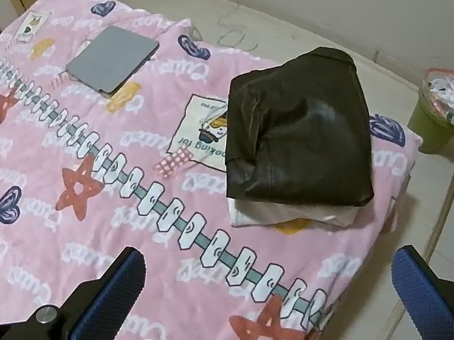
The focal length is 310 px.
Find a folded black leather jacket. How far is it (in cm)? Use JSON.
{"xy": [299, 128], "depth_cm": 60.3}
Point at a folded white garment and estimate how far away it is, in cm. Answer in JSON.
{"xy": [293, 215], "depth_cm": 62.7}
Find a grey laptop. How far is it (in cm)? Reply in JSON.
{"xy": [112, 58], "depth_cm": 89.0}
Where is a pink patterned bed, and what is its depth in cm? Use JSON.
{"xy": [34, 192], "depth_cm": 66.8}
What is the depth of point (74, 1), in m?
1.080
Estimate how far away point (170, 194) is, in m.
0.671
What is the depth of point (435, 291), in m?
0.086
